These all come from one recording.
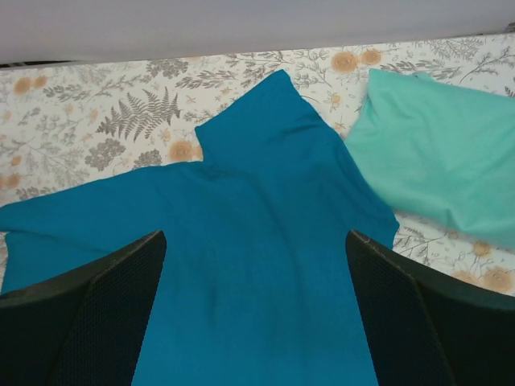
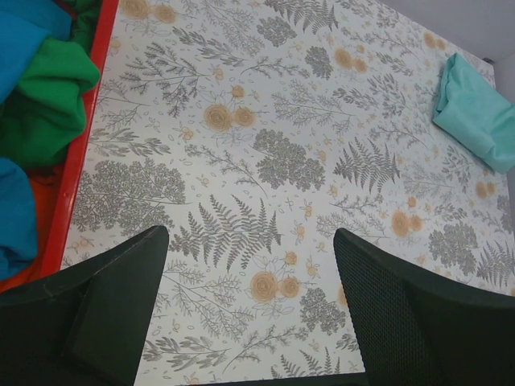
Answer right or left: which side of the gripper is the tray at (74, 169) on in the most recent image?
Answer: left
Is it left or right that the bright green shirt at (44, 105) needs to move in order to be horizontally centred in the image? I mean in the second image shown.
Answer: right
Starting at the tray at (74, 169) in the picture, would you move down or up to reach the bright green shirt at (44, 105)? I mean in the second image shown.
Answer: up
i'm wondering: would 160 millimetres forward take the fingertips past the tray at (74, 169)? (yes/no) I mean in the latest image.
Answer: yes
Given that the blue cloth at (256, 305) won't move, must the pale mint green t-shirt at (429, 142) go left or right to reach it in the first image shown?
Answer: left
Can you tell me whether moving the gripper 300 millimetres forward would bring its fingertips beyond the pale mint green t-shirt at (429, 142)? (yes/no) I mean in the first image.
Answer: yes
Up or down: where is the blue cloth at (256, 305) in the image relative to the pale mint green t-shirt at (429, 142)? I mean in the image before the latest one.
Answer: down
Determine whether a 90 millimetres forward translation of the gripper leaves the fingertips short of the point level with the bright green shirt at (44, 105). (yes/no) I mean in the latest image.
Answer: yes
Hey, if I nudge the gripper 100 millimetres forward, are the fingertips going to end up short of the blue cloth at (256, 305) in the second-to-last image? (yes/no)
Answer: no
